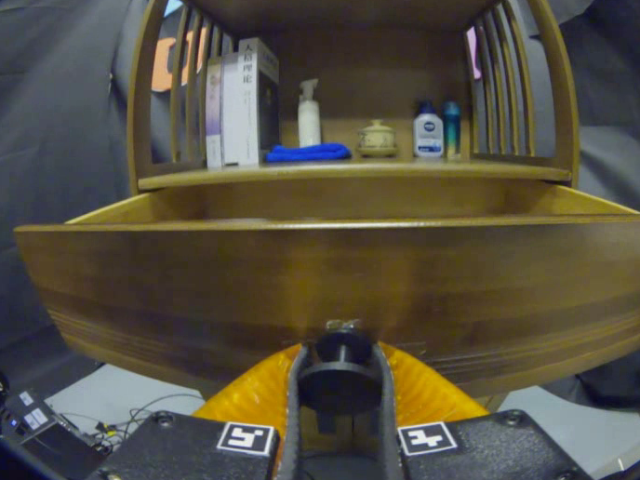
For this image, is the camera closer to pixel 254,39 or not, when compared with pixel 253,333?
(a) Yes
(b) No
(b)

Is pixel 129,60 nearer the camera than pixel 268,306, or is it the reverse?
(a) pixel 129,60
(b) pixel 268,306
(b)

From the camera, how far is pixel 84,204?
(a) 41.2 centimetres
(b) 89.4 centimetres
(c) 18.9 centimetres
(b)

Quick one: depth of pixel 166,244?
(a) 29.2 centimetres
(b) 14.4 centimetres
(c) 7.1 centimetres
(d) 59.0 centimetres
(b)

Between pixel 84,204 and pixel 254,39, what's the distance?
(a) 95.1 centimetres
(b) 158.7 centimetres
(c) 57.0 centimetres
(a)

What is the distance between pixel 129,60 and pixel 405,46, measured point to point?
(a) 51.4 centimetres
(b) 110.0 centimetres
(b)

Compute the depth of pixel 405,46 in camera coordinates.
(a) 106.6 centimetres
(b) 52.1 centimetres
(b)

